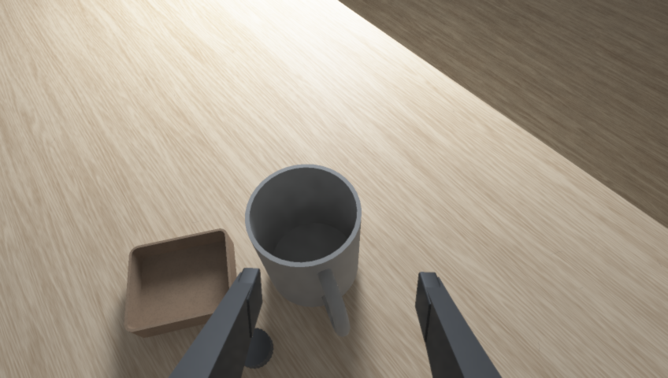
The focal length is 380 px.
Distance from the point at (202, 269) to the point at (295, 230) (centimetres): 8.7
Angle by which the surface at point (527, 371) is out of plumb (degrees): 90
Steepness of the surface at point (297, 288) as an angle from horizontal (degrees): 90
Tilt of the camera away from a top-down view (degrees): 32
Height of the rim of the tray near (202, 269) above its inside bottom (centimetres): 2.0
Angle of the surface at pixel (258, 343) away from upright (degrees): 90
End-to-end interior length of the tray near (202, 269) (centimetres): 7.8
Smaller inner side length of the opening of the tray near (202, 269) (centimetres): 6.7
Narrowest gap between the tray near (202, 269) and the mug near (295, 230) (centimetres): 2.8
